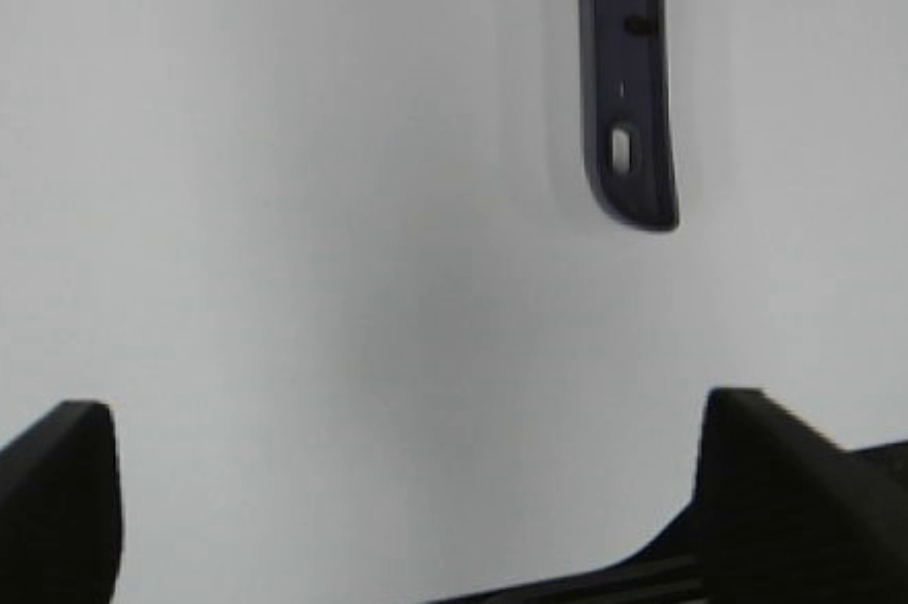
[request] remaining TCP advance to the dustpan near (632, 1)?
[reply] About 28.3 centimeters.
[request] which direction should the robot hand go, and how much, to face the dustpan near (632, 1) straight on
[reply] 9.1 centimeters right, 0.6 centimeters up.
